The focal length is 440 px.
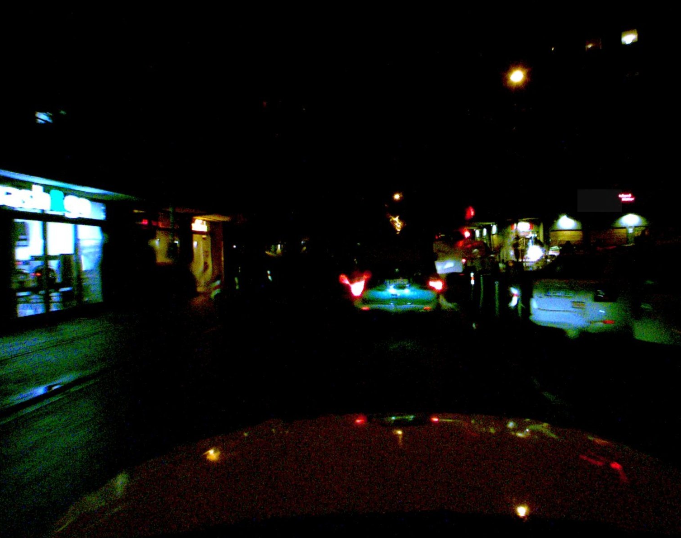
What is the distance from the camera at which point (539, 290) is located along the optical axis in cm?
706

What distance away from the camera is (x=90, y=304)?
12244 mm

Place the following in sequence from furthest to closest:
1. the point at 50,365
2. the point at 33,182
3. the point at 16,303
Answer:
the point at 33,182
the point at 16,303
the point at 50,365

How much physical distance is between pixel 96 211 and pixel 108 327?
421 cm

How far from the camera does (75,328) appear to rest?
967 cm

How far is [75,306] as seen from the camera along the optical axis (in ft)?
38.0

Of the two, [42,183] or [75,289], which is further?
[75,289]

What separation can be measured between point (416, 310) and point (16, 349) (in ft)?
22.2

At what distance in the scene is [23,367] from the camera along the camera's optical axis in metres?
6.71

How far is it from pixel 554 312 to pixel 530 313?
0.75 metres

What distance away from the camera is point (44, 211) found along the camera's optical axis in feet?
34.2

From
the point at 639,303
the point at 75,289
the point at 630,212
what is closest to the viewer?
the point at 639,303

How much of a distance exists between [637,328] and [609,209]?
29310 mm

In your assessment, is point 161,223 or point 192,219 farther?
point 192,219

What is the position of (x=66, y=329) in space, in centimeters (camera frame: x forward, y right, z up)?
(960, -545, -118)

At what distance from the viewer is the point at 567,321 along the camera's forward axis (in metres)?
6.11

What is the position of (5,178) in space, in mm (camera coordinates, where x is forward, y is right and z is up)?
(9093, -6333, 1726)

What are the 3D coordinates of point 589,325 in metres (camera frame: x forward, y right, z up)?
(5.84, 3.51, -0.79)

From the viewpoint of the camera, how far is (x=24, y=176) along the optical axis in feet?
29.6

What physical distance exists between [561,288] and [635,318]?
2290 millimetres

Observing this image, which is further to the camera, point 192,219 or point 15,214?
point 192,219

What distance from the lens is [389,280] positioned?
29.0 ft

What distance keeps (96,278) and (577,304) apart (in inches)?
473
